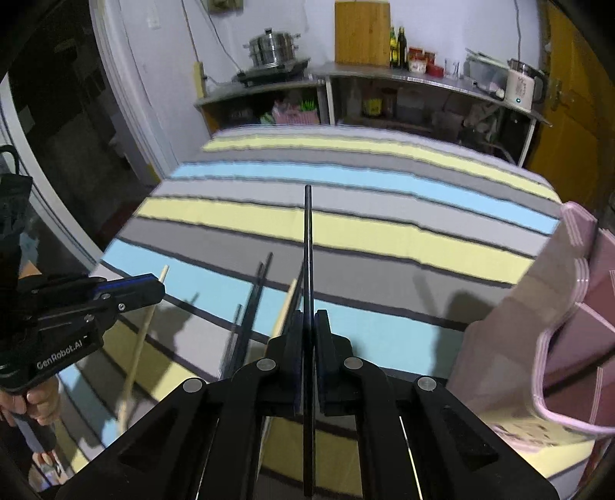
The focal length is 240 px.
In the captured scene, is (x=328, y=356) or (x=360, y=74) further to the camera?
(x=360, y=74)

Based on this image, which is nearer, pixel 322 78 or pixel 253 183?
pixel 253 183

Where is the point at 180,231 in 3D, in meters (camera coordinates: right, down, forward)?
(-0.170, -0.036, 0.289)

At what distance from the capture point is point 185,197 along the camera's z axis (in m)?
0.337

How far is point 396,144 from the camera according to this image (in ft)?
1.158

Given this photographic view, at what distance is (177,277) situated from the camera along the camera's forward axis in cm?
24.1

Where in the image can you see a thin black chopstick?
(308, 246)

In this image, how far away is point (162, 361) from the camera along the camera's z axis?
0.183 m

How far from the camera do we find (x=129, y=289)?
0.125 meters

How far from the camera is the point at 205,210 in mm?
306

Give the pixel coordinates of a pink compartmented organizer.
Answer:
[569,327]

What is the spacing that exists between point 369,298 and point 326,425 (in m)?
0.111

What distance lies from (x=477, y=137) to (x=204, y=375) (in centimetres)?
152.5

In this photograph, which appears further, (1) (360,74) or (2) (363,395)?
(1) (360,74)

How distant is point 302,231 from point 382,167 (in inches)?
6.37

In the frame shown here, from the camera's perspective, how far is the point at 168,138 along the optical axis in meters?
0.986

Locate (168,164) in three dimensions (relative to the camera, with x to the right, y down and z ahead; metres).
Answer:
(-0.746, -0.510, 1.063)

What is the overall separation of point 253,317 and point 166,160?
1238 millimetres

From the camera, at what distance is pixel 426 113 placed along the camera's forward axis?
3.410 ft
